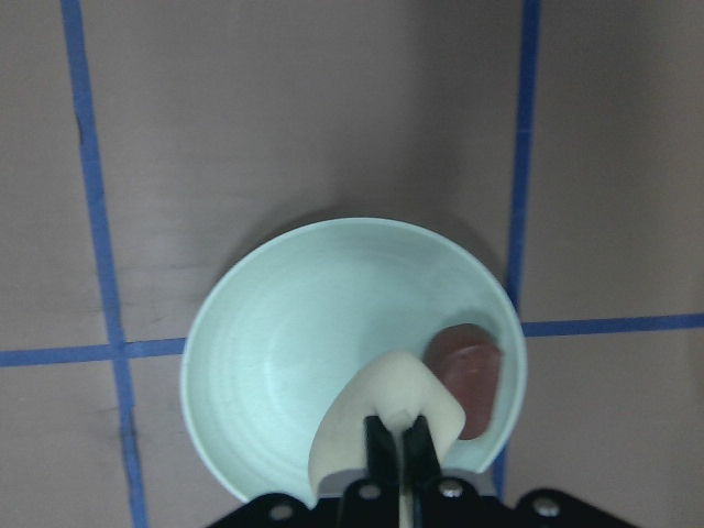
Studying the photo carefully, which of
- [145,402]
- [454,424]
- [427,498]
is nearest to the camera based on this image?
[427,498]

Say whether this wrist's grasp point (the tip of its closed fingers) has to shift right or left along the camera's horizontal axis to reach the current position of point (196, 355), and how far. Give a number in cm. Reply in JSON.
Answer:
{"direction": "left", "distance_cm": 10.3}

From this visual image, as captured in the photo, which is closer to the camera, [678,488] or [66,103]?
[66,103]

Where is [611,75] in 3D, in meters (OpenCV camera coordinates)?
(0.143, -0.106, 0.285)

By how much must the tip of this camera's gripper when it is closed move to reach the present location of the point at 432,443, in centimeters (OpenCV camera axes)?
(0.9, -0.9, -2.2)

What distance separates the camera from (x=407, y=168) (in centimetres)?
29.2

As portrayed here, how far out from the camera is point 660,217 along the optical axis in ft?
1.010

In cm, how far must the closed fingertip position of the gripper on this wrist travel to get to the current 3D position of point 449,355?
13.1

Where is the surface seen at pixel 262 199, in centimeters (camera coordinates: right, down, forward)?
(-5.4, -3.6, 29.0)

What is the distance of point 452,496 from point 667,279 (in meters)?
0.274

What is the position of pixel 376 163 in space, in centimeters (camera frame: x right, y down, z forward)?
(1.1, -5.7, 28.9)

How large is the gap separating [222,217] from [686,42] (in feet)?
0.917

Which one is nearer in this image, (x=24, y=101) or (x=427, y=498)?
(x=427, y=498)

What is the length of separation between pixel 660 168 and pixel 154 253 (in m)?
0.301

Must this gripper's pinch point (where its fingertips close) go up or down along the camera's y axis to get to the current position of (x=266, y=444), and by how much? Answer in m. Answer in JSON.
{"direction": "down", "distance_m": 0.057}

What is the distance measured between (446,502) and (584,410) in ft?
0.879

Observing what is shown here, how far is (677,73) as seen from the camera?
0.287 meters

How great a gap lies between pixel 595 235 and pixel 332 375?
0.182 meters

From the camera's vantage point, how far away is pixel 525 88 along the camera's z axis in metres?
0.284

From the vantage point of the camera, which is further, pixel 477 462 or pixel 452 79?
pixel 477 462

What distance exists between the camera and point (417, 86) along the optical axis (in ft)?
0.920

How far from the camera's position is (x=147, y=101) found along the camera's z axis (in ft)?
0.898

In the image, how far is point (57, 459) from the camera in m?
0.322

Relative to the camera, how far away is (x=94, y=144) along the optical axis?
277mm

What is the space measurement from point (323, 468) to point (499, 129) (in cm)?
20.9

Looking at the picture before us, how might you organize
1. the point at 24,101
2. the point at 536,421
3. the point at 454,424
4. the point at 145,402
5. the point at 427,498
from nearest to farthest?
the point at 427,498 < the point at 454,424 < the point at 24,101 < the point at 145,402 < the point at 536,421

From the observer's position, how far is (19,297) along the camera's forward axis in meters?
0.295
